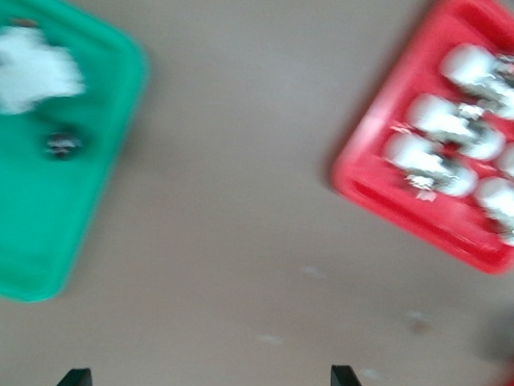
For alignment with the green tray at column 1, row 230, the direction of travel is left.
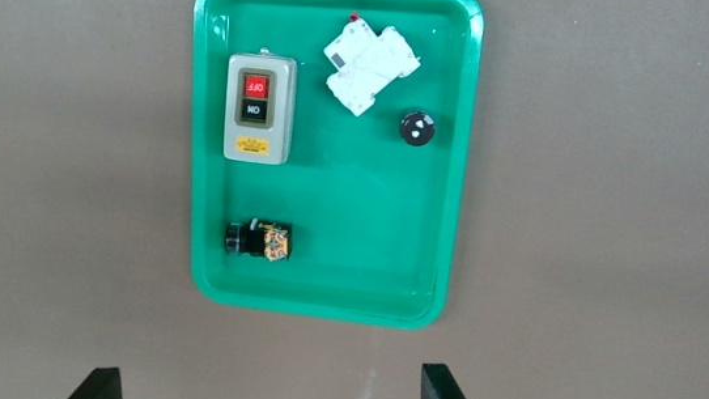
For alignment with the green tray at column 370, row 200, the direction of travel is right.
